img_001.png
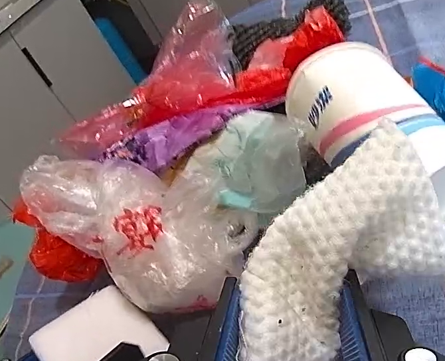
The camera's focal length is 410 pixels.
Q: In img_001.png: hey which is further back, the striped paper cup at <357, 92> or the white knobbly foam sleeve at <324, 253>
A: the striped paper cup
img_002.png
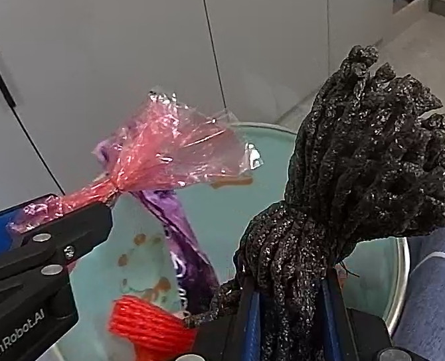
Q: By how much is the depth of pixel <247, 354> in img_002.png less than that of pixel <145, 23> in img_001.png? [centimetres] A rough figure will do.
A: 176 centimetres
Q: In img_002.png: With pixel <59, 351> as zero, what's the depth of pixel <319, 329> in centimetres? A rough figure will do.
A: -10 centimetres
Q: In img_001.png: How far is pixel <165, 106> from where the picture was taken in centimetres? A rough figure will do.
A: 24 centimetres
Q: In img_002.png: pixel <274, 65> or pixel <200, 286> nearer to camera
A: pixel <200, 286>
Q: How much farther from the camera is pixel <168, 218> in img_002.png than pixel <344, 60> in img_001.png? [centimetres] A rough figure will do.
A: 9 centimetres
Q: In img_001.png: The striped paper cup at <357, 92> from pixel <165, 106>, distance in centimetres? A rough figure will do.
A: 11 centimetres
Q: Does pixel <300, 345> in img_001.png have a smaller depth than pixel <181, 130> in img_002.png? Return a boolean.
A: true
